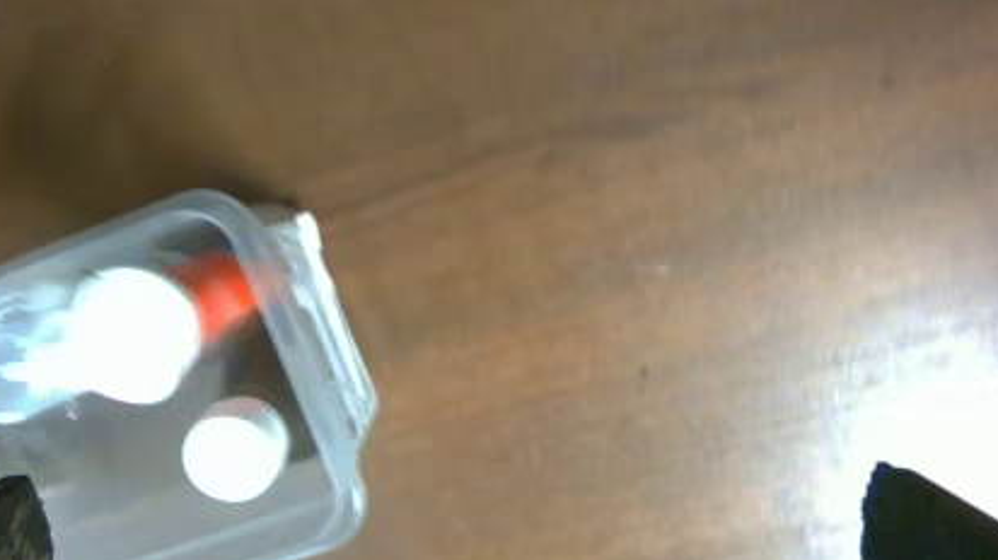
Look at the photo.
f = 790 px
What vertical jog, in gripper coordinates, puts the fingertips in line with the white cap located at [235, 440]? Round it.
4 inches down
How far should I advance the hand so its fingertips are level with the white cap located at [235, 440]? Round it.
Roughly 5 inches
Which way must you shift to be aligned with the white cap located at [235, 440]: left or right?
Left
